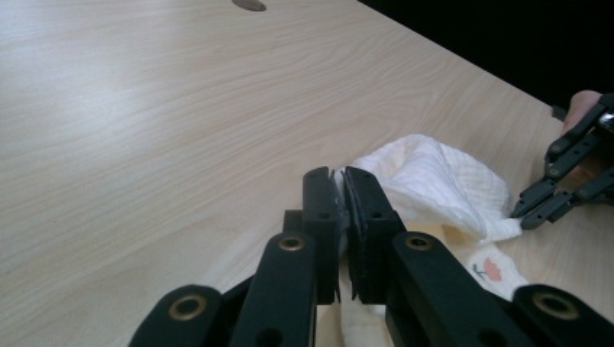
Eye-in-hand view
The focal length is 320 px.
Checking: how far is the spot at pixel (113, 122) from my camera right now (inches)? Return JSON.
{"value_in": 9.0}
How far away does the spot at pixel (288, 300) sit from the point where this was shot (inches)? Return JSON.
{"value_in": 2.1}
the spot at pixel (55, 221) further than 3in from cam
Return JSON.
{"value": true}
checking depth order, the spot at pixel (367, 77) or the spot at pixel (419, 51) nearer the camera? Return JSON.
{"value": "spot at pixel (367, 77)"}
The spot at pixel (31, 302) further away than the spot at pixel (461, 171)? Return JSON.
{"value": false}
